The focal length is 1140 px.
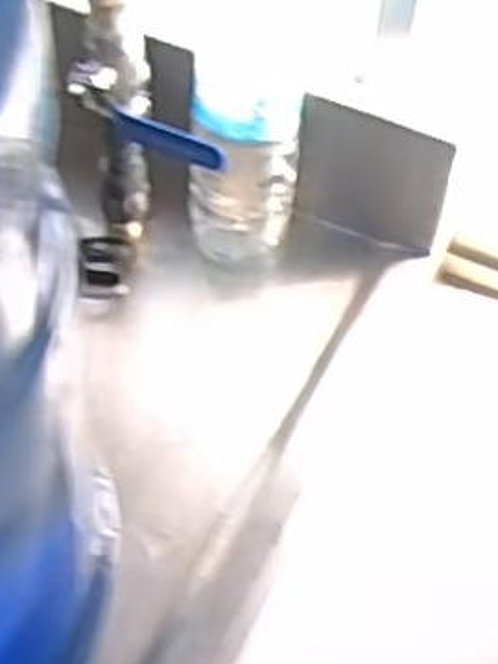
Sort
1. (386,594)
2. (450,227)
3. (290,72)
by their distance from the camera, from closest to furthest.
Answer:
1. (386,594)
2. (290,72)
3. (450,227)

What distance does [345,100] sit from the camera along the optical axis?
2.213 feet

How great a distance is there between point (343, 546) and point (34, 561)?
164 millimetres

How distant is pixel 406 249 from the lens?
747 millimetres

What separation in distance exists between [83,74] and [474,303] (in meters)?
0.30

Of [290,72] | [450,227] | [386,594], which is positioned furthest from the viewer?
[450,227]

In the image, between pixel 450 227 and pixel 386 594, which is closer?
pixel 386 594

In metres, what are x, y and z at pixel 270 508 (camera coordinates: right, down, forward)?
(0.012, 0.095, 0.616)

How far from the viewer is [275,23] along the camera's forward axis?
65.1 cm

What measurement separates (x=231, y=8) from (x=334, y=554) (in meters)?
0.30

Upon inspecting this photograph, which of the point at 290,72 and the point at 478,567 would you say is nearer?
the point at 478,567

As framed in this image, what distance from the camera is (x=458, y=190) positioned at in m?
0.73

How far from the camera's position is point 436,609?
0.57m

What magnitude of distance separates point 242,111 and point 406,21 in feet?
0.36

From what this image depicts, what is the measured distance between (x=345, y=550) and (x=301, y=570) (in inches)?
1.02

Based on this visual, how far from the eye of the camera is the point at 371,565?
22.92 inches

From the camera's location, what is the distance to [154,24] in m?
0.62

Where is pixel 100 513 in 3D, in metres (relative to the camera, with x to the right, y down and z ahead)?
(-0.070, 0.085, 0.537)

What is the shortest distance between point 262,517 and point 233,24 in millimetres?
274

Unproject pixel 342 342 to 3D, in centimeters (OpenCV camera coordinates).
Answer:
(5.8, 0.6, 70.6)

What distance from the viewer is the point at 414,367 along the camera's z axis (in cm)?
71.0

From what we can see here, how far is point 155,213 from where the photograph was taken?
73.8 centimetres
